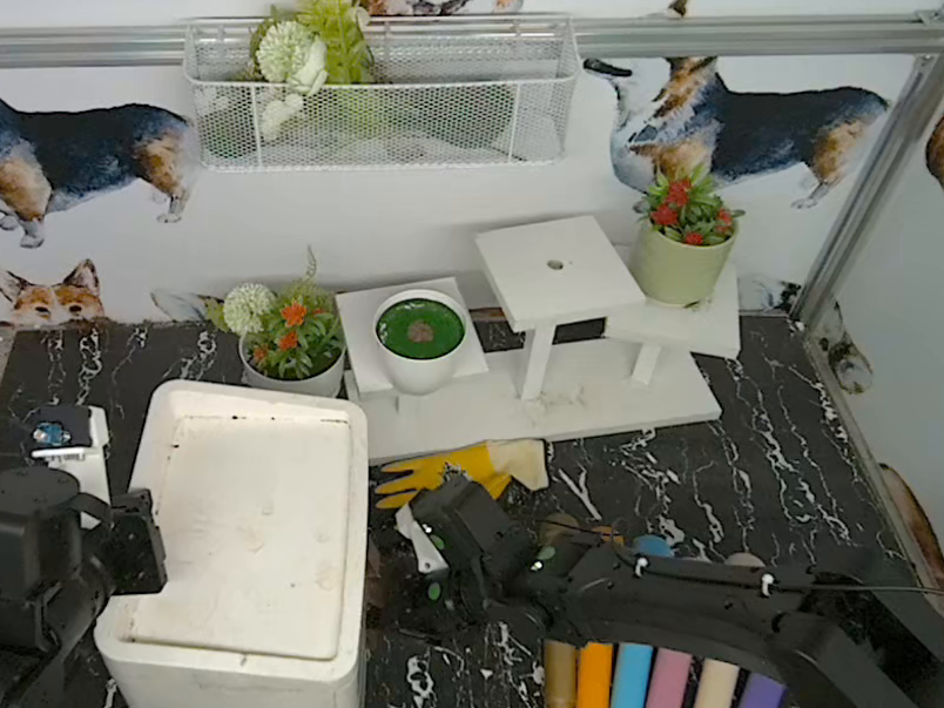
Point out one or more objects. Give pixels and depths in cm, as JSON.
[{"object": "white plastic drawer cabinet", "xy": [248, 666], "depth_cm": 64.8}, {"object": "white tiered display stand", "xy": [595, 356], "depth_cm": 116.5}, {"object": "green pot red flowers", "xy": [685, 234], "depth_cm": 97.5}, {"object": "white pot orange flowers", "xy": [291, 334], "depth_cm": 98.1}, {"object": "white pot green moss", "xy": [420, 332], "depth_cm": 91.4}, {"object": "green fern white flower", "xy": [321, 41], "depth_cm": 82.6}]
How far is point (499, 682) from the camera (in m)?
0.908
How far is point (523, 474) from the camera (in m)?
1.044
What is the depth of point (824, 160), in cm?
109.2
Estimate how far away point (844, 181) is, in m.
1.121
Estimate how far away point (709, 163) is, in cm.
110.3
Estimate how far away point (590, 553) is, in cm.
66.5
